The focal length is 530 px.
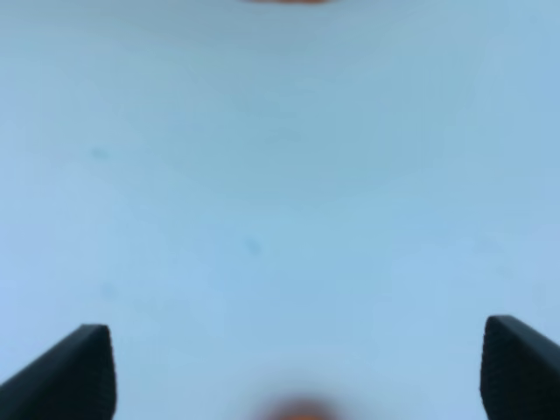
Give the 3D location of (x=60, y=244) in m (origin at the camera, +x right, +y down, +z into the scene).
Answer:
(-0.135, 0.021, 0.327)

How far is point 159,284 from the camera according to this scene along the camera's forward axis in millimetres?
335

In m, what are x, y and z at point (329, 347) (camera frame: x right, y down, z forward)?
(0.031, 0.089, 0.347)

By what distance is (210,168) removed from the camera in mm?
323

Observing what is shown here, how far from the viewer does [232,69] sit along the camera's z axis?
313 mm

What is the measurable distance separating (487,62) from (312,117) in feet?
0.356

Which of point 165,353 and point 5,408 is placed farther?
point 165,353

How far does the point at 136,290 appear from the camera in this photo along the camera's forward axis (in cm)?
33.5

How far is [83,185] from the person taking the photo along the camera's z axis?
12.66 inches

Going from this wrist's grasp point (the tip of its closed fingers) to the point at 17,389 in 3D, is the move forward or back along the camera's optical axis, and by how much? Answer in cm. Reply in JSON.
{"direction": "back", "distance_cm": 2.4}

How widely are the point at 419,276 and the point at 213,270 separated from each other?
13.1 cm

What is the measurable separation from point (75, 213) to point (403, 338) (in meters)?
0.221

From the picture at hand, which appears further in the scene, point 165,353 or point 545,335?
point 165,353

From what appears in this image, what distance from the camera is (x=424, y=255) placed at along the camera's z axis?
339 mm

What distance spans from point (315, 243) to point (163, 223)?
0.095 metres

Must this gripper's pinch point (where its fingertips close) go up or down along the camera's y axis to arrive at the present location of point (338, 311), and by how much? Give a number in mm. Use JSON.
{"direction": "down", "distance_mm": 35}

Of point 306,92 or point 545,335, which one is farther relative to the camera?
point 306,92

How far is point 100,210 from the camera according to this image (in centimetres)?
32.5

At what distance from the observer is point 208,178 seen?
324 mm

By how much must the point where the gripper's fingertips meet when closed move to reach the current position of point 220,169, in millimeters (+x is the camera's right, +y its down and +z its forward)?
(-40, -55, 203)

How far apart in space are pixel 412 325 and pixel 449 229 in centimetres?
6.7

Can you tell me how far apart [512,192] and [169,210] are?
0.697 ft

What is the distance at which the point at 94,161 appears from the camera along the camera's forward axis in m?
0.319

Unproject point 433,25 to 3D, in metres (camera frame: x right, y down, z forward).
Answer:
(0.089, -0.108, 0.314)

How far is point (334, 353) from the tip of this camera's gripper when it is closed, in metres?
0.239
